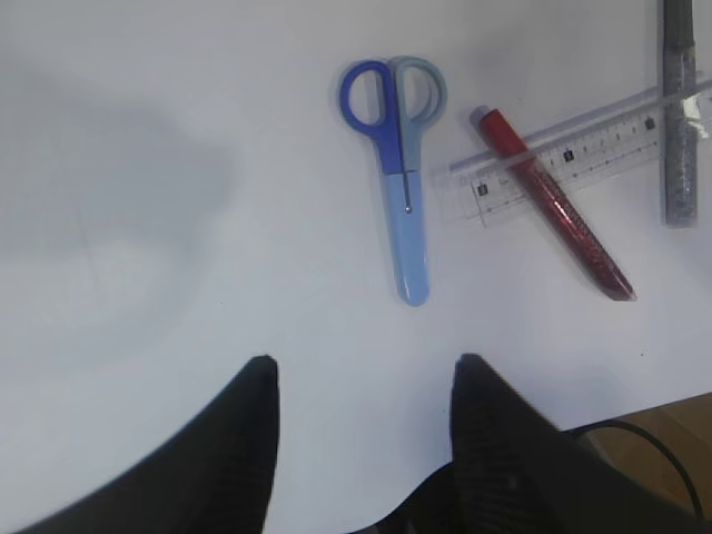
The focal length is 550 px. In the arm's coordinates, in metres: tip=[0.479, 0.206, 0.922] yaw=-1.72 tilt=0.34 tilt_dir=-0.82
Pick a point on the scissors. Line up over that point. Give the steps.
Scissors: at (396, 134)
Spot straight below the gripper: (294, 281)
Gap right in the image: about 0.050 m
Gap up in the image: about 0.073 m
Image right, in the arm's axes = (cos(yaw), sin(yaw)) = (cos(-1.72), sin(-1.72)) = (-0.149, -0.989)
Image up, in the arm's axes = (-sin(yaw), cos(yaw)) = (0.989, -0.149)
Move = gap right * image right + gap up * image up = 0.050 * (-0.149, -0.989) + 0.073 * (0.989, -0.149) = (0.065, -0.060) m
Goal = tip + move = (0.479, 0.206) + (0.065, -0.060) = (0.544, 0.146) m
Length of the move = sqrt(0.065^2 + (-0.060)^2) = 0.088 m
Already lined up (within 0.02 m)? 0.088 >= 0.02, so no
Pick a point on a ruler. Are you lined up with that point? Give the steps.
Ruler: at (612, 139)
Spot straight below the gripper: (294, 281)
Gap right in the image: about 0.166 m
Gap up in the image: about 0.072 m
Image right, in the arm's axes = (cos(yaw), sin(yaw)) = (cos(-1.72), sin(-1.72)) = (-0.149, -0.989)
Image up, in the arm's axes = (-sin(yaw), cos(yaw)) = (0.989, -0.149)
Move = gap right * image right + gap up * image up = 0.166 * (-0.149, -0.989) + 0.072 * (0.989, -0.149) = (0.046, -0.175) m
Goal = tip + move = (0.479, 0.206) + (0.046, -0.175) = (0.525, 0.031) m
Length of the move = sqrt(0.046^2 + (-0.175)^2) = 0.181 m
Lined up (within 0.02 m)? 0.181 >= 0.02, so no
